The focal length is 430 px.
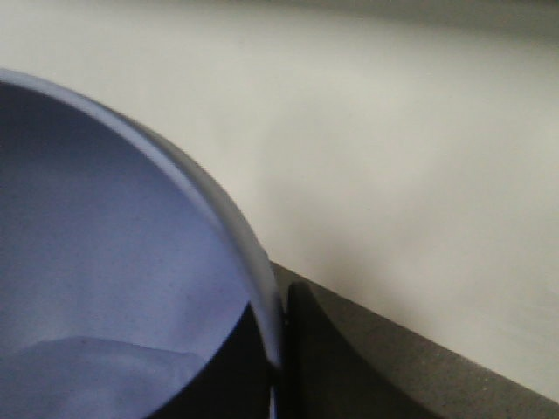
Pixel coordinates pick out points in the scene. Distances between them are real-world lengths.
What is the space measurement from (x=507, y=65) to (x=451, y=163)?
7.5cm

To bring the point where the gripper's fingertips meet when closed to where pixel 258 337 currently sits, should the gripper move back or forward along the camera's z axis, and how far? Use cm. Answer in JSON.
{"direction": "back", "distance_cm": 3.2}

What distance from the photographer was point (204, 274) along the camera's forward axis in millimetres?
146

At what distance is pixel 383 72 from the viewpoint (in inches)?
11.98

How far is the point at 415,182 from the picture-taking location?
33.4 cm

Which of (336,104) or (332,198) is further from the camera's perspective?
(332,198)

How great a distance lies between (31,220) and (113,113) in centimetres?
7.2

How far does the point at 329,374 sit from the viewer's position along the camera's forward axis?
0.236 ft

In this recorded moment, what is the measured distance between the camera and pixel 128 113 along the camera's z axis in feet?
1.638

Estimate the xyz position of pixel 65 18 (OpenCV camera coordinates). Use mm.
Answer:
(-239, -201, 476)

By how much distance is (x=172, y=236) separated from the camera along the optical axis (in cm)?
14.6

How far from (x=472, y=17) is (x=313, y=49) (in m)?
0.113

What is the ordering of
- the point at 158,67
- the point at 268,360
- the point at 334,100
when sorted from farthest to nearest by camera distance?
the point at 158,67 → the point at 334,100 → the point at 268,360

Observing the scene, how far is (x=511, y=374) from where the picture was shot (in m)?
0.360

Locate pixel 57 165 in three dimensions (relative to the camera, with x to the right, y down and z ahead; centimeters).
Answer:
(-7.3, -1.1, 14.0)

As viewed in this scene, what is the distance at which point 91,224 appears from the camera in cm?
15.1

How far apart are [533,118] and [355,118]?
0.120 m

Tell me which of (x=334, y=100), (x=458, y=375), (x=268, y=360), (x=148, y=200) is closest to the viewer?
(x=268, y=360)

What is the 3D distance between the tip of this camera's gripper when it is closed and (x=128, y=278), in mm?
67

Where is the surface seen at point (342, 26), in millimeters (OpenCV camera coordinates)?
(42, -123, 304)

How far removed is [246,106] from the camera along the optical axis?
0.392 m

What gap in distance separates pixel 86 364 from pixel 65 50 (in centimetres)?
46.2

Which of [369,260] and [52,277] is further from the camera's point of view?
[369,260]

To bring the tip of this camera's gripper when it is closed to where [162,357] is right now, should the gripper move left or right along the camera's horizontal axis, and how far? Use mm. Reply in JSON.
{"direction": "left", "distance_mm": 44}

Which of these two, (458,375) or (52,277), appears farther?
(458,375)

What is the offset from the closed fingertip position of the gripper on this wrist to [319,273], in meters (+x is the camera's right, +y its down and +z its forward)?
(0.038, 0.046, 0.336)

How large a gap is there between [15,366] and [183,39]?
0.318 meters
